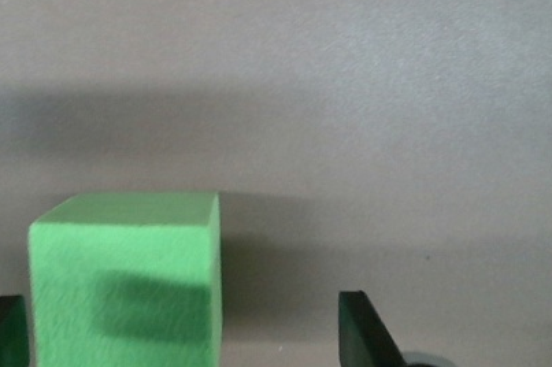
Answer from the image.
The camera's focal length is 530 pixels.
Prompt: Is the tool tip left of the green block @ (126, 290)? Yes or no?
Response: no

